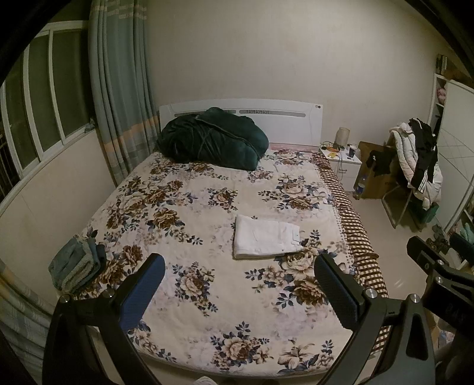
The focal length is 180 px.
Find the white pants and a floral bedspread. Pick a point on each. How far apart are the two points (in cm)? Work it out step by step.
White pants: at (267, 239), depth ≈ 78.4 cm
Floral bedspread: at (207, 296), depth ≈ 58.4 cm
Offset in the image plane ≈ 29.5 cm
Depth offset = 78.4 − 58.4 = 20.0 cm
Distance = √(offset in the image plane² + depth offset²) = √(29.5² + 20.0²) = 35.6 cm
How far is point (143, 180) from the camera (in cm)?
118.1
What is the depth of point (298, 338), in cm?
44.8
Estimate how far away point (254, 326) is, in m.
0.498
